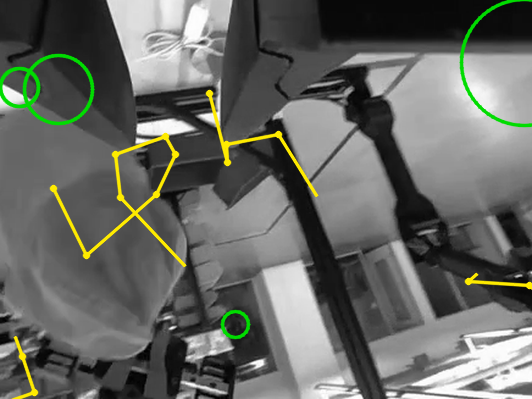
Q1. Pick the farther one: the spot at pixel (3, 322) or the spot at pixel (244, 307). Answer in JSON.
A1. {"answer": "spot at pixel (244, 307)"}

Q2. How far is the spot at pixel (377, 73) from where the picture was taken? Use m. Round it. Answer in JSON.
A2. {"answer_m": 2.8}

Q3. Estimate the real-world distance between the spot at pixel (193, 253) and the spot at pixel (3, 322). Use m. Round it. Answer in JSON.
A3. {"answer_m": 1.3}

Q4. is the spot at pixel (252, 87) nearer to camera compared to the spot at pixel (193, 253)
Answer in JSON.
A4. {"answer": true}

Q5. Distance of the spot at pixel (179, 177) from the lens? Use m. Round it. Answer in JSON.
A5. {"answer_m": 2.8}

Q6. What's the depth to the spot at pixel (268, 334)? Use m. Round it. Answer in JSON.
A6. {"answer_m": 6.0}

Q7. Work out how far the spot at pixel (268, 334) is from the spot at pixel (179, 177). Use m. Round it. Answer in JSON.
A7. {"answer_m": 4.0}

